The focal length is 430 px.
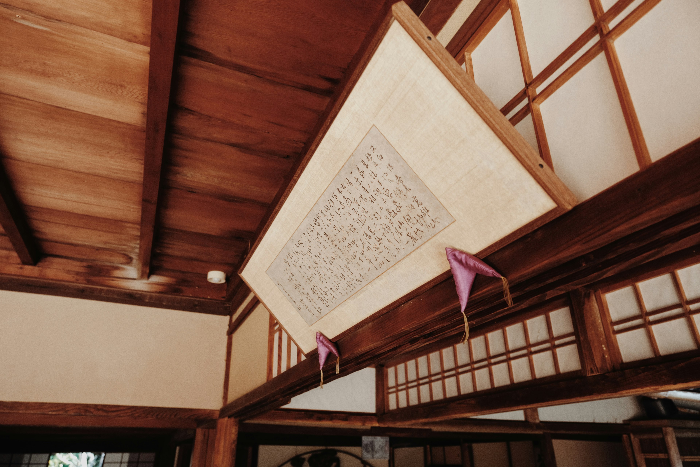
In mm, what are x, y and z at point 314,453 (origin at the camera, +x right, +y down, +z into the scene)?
(-519, 3205, 6270)

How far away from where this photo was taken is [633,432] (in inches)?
225

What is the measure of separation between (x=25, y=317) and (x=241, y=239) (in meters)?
2.06

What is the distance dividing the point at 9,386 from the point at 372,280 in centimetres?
367

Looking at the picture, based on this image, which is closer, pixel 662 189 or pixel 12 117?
pixel 662 189

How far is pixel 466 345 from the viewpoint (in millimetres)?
3920

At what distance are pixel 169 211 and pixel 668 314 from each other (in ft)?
11.2

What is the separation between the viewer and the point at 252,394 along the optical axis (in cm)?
334

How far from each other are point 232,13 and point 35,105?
133 centimetres

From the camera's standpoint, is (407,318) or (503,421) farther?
(503,421)

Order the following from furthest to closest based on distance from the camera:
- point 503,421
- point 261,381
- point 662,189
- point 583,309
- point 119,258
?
1. point 503,421
2. point 119,258
3. point 261,381
4. point 583,309
5. point 662,189

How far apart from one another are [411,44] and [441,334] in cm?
106

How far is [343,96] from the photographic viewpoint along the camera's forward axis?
1.37 m

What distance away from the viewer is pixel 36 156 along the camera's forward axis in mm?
2734

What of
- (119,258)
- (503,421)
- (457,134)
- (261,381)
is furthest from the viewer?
(503,421)

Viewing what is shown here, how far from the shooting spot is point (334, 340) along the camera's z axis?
2074mm

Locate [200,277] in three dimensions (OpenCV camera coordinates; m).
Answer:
(-1.57, 0.47, 4.52)

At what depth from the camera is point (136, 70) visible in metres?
2.09

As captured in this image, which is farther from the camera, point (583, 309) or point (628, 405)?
point (628, 405)

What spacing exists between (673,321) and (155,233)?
373cm

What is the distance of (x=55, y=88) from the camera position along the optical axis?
7.26 feet

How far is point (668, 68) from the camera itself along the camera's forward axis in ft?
2.89

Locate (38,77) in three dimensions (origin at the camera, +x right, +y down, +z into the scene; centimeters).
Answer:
(-155, -78, 214)
